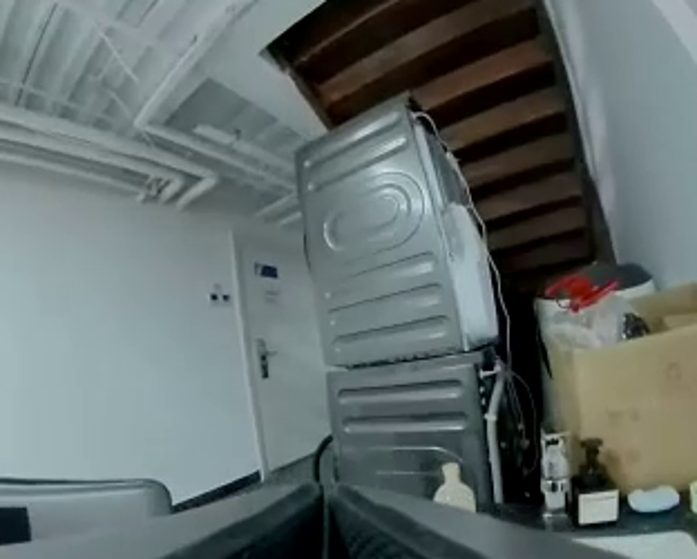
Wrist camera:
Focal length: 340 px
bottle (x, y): <452, 488>
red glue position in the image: not visible
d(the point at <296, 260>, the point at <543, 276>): 2.26 metres
